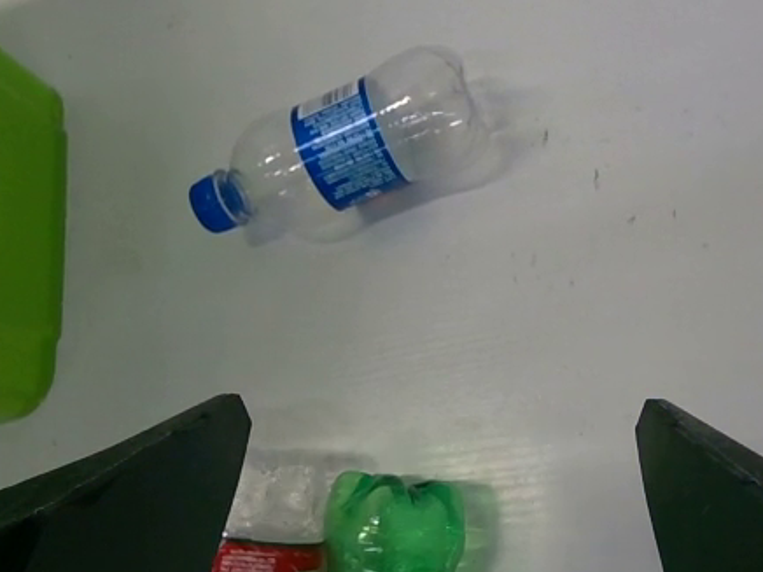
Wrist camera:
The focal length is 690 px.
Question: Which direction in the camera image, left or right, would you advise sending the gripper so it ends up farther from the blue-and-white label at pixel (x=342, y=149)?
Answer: right

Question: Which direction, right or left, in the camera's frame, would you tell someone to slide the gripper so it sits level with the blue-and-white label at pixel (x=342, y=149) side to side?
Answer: left

